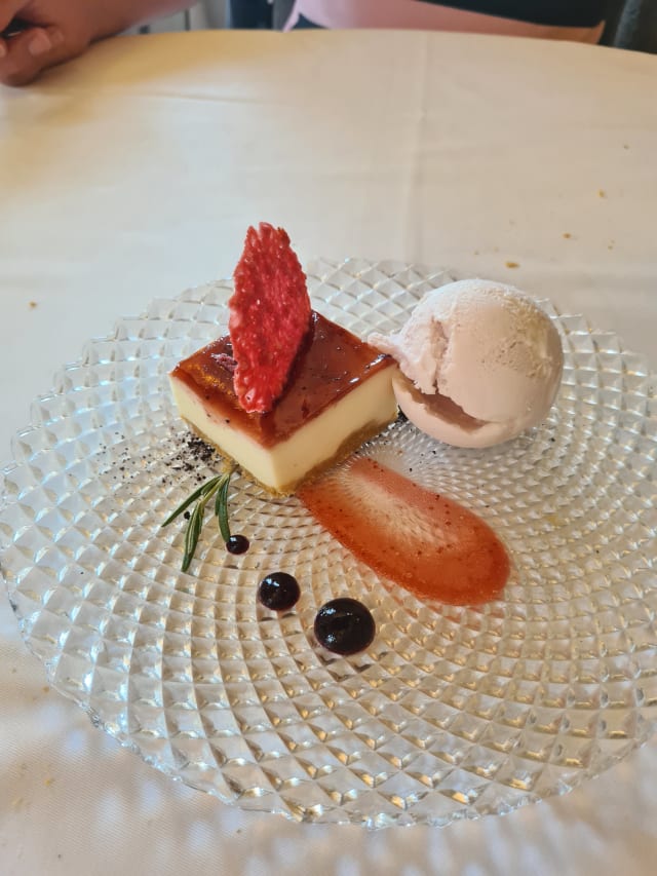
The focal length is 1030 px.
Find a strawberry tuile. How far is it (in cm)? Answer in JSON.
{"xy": [267, 316], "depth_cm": 34.1}
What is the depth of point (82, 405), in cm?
36.8
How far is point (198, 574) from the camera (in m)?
0.32
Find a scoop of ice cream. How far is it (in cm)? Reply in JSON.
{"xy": [475, 364], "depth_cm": 34.4}
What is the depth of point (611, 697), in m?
0.29
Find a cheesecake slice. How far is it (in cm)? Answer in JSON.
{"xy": [303, 410], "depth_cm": 34.5}
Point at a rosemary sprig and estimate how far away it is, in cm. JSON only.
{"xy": [199, 510], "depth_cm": 33.2}
